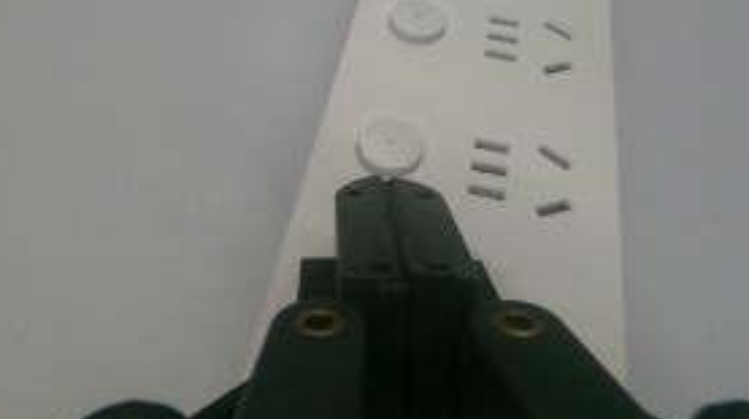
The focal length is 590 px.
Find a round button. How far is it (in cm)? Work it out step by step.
Pixel: (393, 144)
Endpoints: (358, 148), (423, 148)
Span in the image = 423 - 358 = 65 px
Real span ≈ 1.5 cm
Depth = focal length * real span / span in the image = 590 * 1.5 / 65 = 13.6 cm
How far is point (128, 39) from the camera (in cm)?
19.7
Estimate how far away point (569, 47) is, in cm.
15.7
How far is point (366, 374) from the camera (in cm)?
6.4
